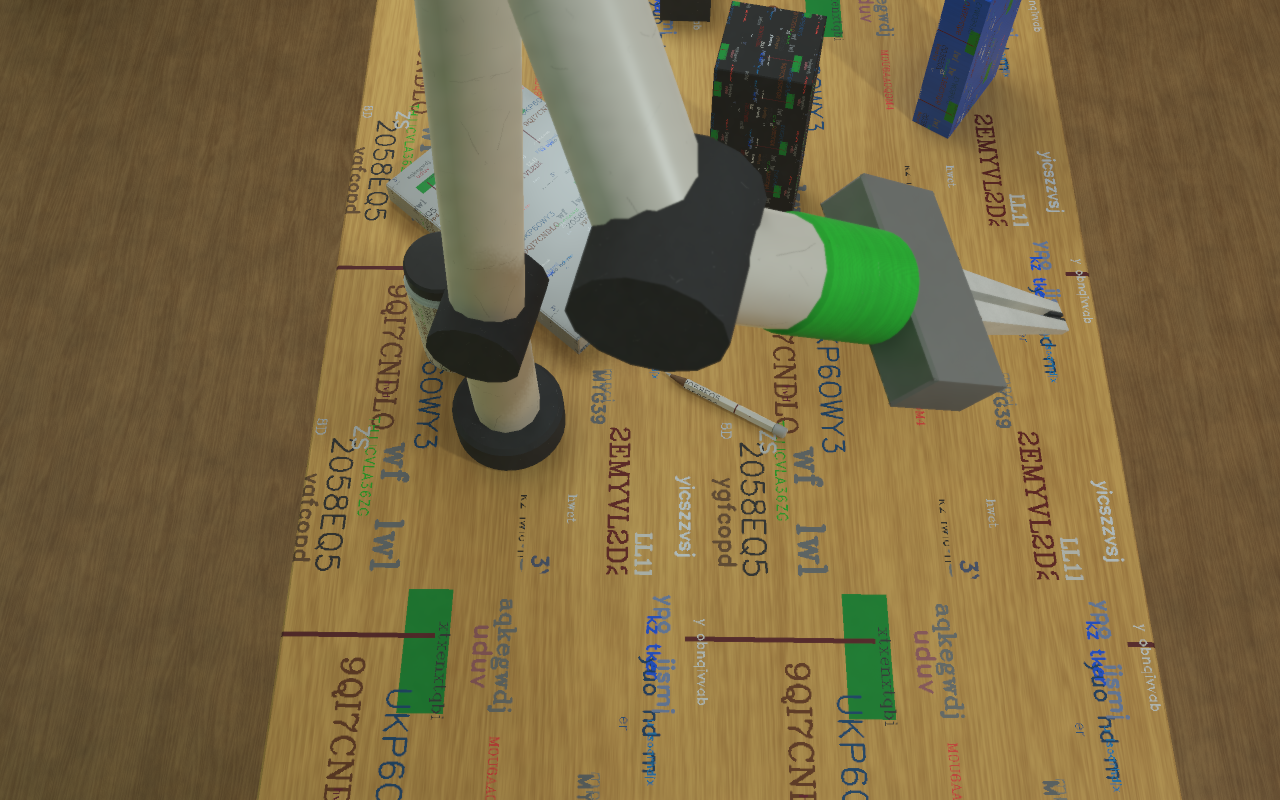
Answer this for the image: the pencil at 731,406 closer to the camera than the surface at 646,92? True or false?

False.

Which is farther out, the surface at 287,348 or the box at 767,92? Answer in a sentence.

Looking at the surface at 287,348 and the box at 767,92, the one further back is the surface at 287,348.

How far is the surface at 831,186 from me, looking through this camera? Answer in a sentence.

The depth of the surface at 831,186 is 115.4 cm.

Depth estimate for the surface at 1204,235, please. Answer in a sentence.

Measured from the camera, the surface at 1204,235 is 201.9 cm away.

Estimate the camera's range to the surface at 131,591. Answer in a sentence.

The photo places the surface at 131,591 at a depth of 175.6 cm.

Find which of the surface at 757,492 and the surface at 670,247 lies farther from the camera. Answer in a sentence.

Ranking the surface at 757,492 and the surface at 670,247 by depth, the farther comes out as the surface at 757,492.

